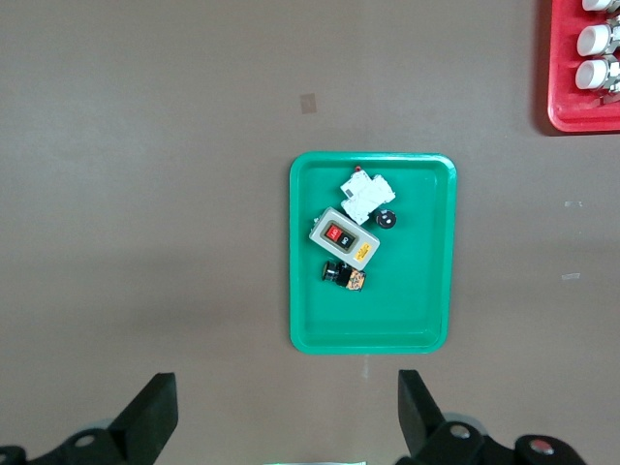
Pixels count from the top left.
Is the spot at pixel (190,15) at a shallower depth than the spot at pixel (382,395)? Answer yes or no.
Yes.
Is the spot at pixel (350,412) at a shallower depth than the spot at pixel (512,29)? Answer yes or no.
No.
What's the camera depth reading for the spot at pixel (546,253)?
~640 millimeters.
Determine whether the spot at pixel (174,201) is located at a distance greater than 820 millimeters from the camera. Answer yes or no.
No.
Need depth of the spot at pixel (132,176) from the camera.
~596 millimeters.
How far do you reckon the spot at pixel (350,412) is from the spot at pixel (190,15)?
~705 millimeters.
